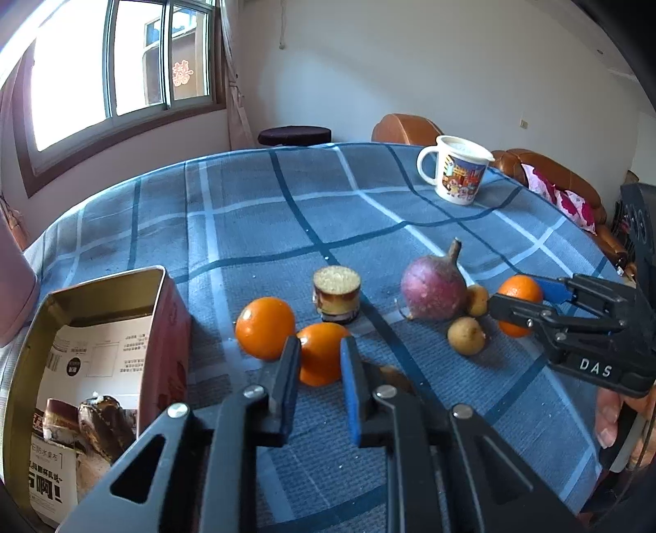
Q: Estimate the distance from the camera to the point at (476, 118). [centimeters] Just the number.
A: 170.0
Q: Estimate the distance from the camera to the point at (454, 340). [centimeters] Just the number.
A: 15.0
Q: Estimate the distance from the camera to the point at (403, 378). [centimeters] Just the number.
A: 12.9
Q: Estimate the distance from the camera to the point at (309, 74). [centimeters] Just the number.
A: 170.3
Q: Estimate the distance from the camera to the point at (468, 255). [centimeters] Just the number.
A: 24.4
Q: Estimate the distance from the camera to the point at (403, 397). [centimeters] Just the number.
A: 7.5
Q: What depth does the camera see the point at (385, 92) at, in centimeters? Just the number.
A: 174.1
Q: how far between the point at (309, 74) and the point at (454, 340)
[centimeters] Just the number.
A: 246.5
